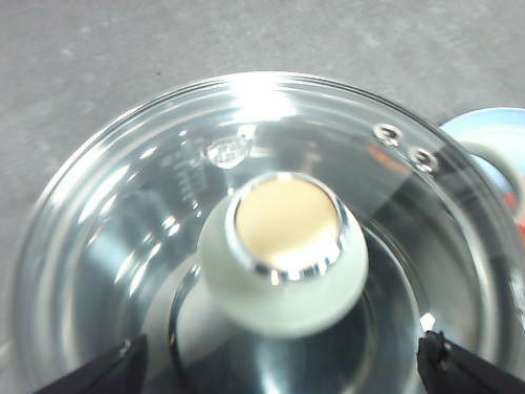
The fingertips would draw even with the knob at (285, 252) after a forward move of 0.046 m.
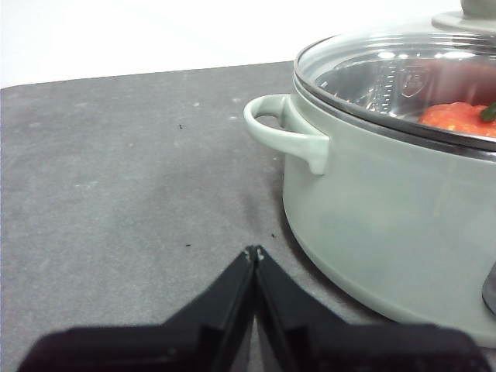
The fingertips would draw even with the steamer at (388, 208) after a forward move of 0.050 m.
